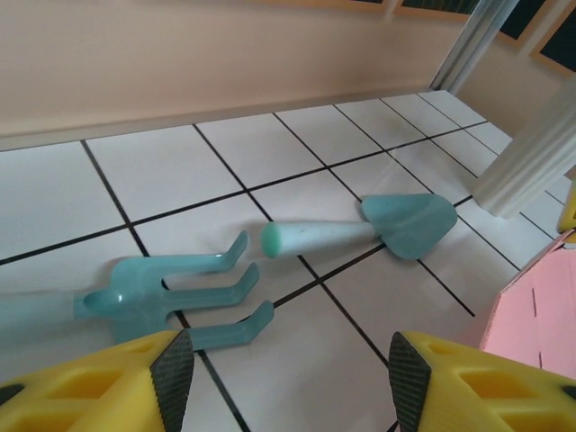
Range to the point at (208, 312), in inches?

8.7 in

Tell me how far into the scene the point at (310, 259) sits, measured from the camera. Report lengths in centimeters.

27.5 cm

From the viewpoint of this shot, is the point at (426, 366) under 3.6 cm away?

No

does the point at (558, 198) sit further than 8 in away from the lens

Yes

